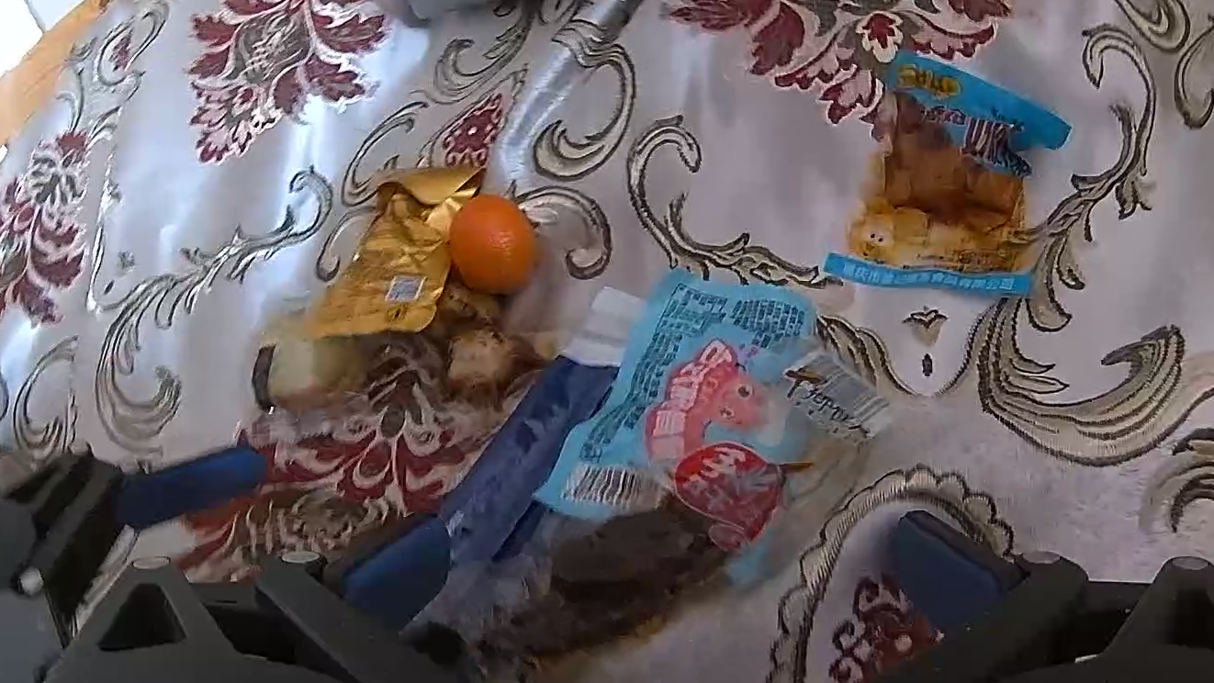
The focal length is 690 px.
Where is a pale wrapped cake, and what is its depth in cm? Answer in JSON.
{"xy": [306, 367], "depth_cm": 24.5}
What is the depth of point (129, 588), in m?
0.062
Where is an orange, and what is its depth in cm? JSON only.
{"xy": [491, 243], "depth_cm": 24.4}
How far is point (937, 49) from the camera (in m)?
0.229
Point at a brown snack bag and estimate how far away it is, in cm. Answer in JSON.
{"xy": [953, 188], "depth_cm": 21.5}
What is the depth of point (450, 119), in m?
0.315
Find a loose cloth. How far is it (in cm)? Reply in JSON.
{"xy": [1077, 454], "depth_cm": 13.4}
